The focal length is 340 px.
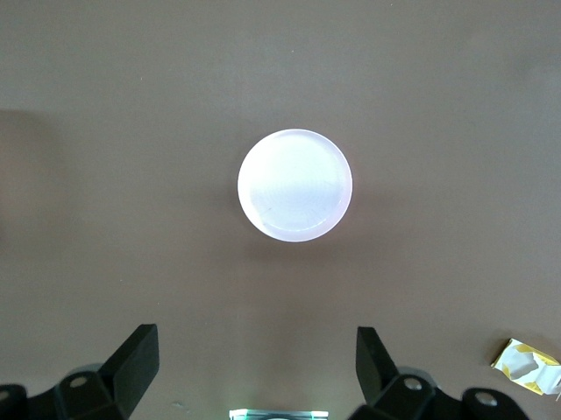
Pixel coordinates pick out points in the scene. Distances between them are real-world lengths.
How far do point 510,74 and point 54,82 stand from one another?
716 millimetres

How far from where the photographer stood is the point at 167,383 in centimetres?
66.1

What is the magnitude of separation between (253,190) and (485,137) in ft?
1.263

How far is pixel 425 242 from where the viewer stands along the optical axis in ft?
1.921

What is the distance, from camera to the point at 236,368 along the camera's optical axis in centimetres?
65.0

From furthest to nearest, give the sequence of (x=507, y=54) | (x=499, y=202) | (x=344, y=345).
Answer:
(x=344, y=345), (x=499, y=202), (x=507, y=54)

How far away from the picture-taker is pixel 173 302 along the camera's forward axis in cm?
61.9

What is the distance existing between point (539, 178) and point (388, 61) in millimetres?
319

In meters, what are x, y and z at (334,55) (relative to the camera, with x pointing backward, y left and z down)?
(-0.519, -0.080, -0.240)

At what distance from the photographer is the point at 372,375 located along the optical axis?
121 millimetres

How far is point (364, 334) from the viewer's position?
0.461ft

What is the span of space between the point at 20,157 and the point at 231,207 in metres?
0.363

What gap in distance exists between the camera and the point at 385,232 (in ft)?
1.910

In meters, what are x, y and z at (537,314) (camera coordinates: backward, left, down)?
(-0.613, -0.466, 0.189)

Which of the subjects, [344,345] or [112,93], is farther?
[344,345]

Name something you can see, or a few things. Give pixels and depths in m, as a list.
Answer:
- crumpled yellow-and-white scrap (526, 365): 0.612 m
- pink plate (294, 185): 0.565 m

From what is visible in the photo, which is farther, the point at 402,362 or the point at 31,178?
the point at 402,362

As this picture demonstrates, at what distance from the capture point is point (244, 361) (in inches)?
25.43
